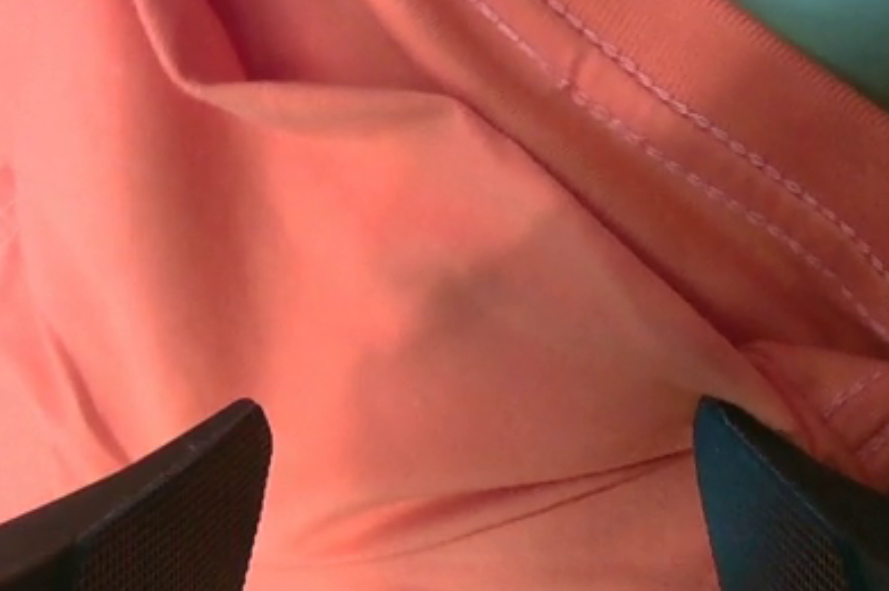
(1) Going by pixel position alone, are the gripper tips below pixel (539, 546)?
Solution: No.
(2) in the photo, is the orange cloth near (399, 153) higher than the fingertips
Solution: Yes.
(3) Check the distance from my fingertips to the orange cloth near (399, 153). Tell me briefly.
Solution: The Euclidean distance from the gripper fingertips to the orange cloth near (399, 153) is 0.048 m.
